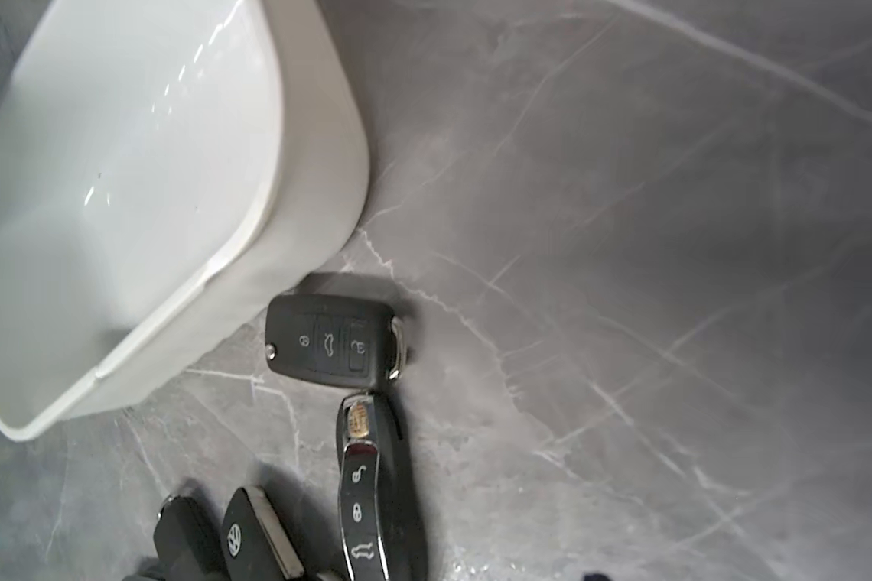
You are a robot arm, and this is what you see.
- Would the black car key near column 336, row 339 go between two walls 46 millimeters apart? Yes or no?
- Yes.
